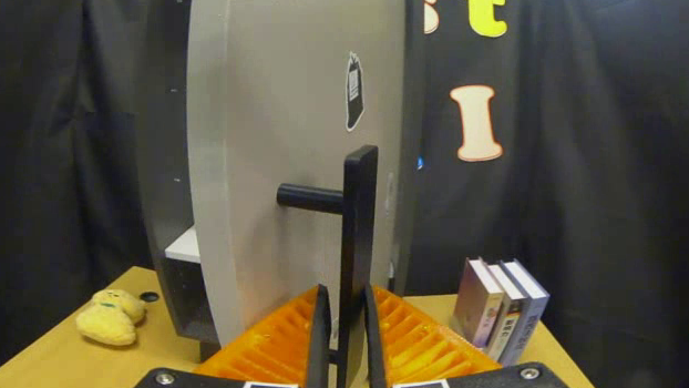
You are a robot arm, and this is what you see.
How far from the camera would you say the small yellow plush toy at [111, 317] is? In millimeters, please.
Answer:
approximately 614 millimeters
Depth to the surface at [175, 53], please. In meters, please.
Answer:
approximately 0.481 meters
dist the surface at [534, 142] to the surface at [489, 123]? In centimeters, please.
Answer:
approximately 23.7 centimeters
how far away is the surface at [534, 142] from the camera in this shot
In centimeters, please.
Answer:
approximately 136.8 centimeters
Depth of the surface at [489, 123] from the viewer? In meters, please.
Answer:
approximately 1.347 meters
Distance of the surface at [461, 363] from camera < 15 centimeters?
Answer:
yes
